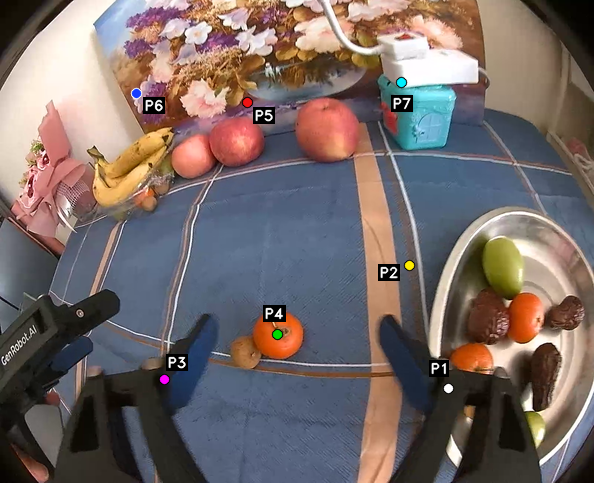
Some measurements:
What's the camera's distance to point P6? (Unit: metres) 0.238 metres
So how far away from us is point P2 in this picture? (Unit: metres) 0.163 metres
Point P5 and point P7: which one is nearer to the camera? Point P7
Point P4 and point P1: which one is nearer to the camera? Point P1
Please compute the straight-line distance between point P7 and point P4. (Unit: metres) 0.253 metres
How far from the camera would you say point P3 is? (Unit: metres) 0.061 metres
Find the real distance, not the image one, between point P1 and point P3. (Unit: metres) 0.096 metres
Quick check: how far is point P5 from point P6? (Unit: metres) 0.212 metres
